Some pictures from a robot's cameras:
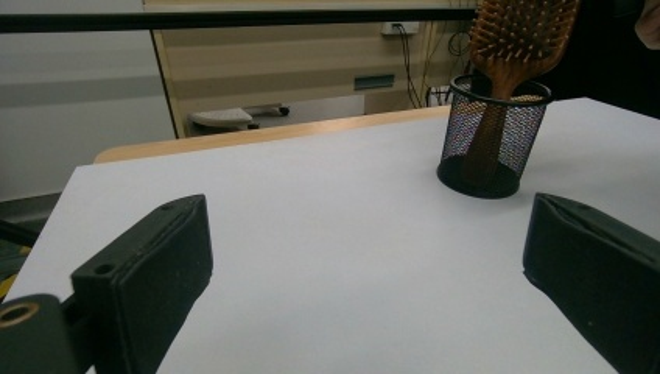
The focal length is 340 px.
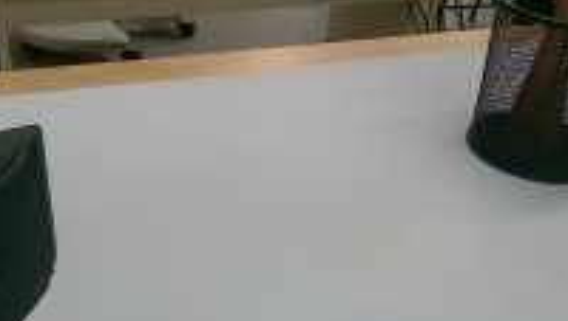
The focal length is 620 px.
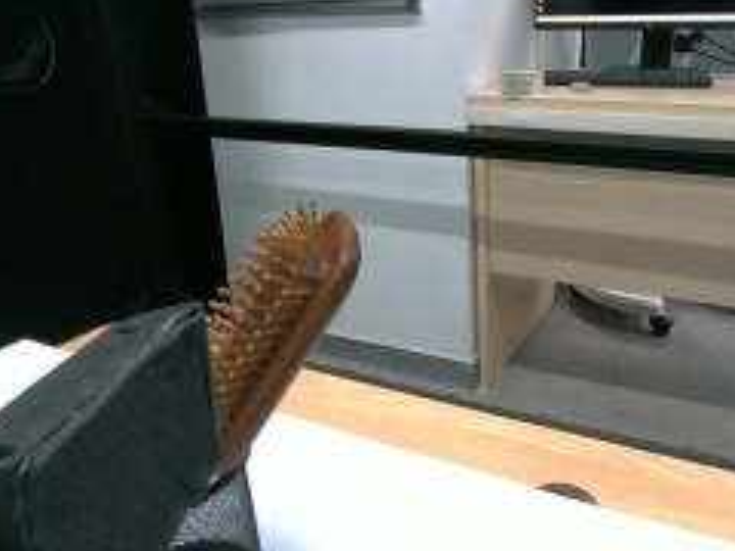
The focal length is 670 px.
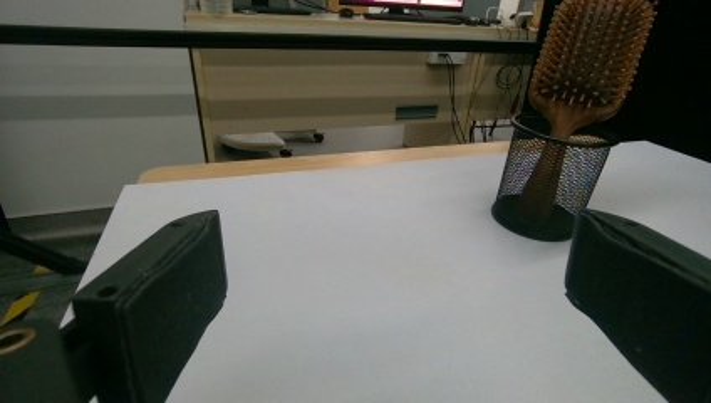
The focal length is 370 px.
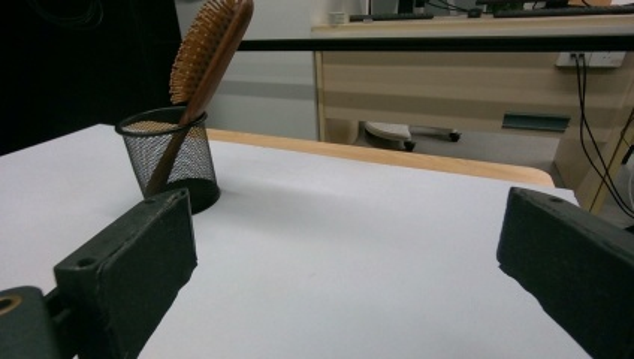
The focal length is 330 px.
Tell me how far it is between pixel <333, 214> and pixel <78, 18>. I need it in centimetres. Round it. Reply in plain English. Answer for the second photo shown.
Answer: Approximately 127 centimeters.
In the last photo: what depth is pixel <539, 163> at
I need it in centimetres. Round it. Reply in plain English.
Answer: About 172 centimeters from the camera.
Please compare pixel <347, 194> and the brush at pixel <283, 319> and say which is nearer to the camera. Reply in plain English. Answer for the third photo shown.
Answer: The brush at pixel <283, 319> is the nearer one.
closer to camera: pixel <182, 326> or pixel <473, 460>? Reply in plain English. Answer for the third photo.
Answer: Should be pixel <182, 326>.
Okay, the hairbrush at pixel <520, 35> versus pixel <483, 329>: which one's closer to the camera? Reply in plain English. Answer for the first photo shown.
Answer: I'd say pixel <483, 329>.
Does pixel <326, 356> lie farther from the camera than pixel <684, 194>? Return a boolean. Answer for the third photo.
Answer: True
